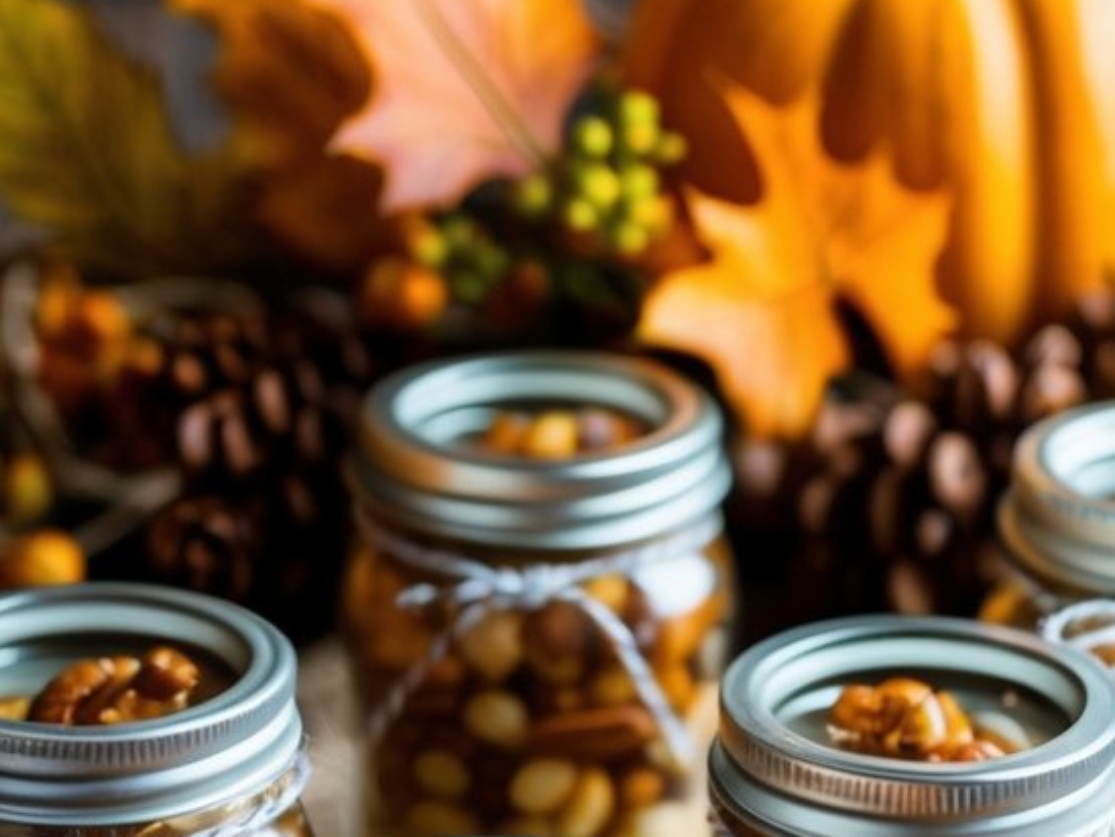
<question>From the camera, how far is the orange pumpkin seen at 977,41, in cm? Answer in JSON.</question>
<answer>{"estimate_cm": 100.4}</answer>
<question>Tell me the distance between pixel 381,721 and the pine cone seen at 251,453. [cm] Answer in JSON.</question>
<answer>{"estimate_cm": 13.4}</answer>
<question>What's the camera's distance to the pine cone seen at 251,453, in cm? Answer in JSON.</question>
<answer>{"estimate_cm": 100.4}</answer>
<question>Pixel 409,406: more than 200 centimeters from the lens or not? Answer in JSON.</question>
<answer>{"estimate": false}</answer>
